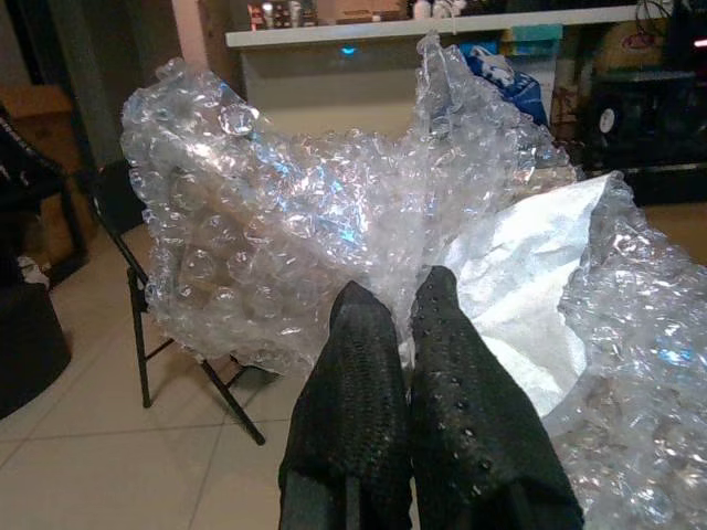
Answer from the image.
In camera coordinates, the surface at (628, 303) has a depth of 11.9 centimetres.
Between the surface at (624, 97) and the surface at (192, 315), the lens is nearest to the surface at (192, 315).
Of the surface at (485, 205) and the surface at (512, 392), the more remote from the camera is the surface at (485, 205).
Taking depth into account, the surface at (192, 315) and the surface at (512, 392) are 9.1 centimetres apart.
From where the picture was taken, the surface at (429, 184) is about 11.1 centimetres away.
